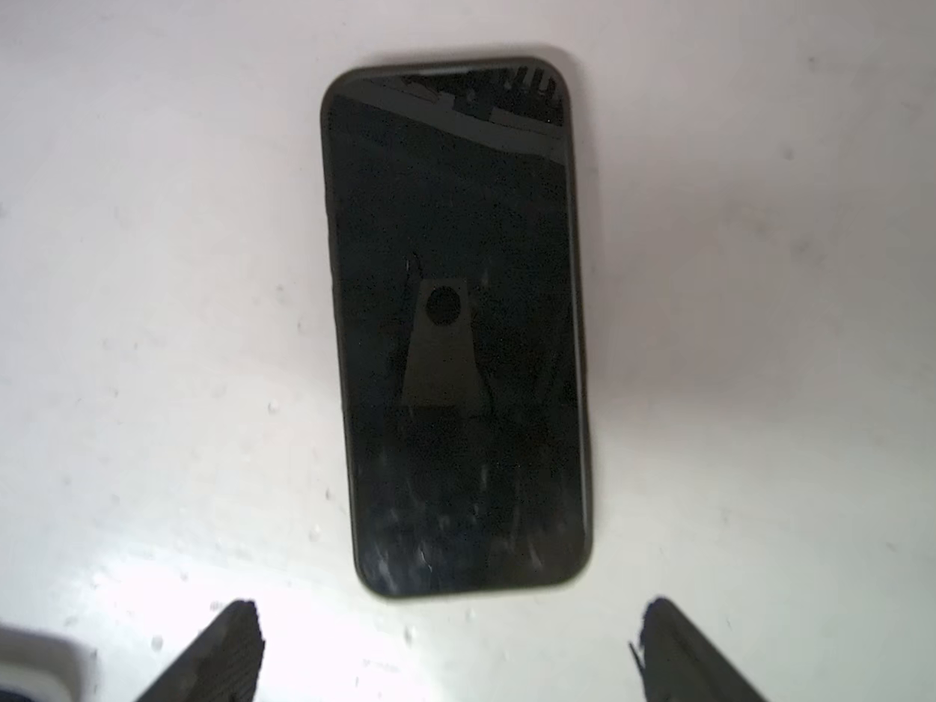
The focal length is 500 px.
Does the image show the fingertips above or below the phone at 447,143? below
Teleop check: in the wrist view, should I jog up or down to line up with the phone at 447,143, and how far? up 2.7 in
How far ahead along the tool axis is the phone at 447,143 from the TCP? 3.7 in
